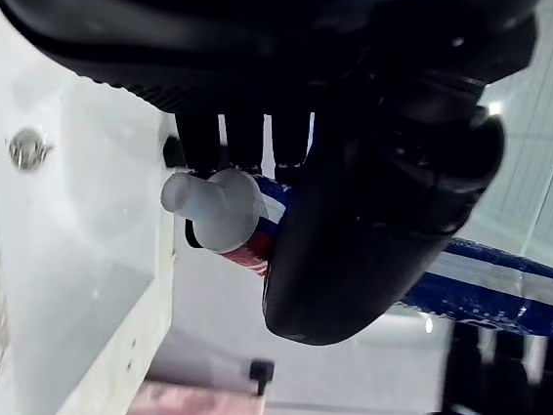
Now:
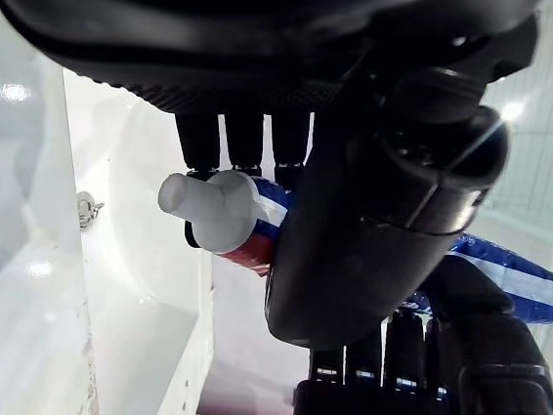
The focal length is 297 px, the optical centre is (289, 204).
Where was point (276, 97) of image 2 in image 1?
on the gripper
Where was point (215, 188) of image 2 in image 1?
on the gripper
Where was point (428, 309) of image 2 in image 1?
hidden
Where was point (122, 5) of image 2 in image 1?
on the gripper
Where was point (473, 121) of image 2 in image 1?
on the gripper
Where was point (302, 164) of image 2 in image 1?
on the gripper
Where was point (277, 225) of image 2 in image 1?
on the gripper
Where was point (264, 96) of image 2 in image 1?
on the gripper
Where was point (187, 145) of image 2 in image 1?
on the gripper
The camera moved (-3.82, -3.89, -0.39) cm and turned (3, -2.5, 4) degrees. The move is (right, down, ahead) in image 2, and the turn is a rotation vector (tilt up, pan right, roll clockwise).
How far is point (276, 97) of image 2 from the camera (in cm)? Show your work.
In image 1: it moves with the camera, so can't triangulate
Depth by eye ≈ 6.7 cm
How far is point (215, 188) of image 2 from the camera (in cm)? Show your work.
In image 1: it moves with the camera, so can't triangulate
Depth by eye ≈ 10.2 cm
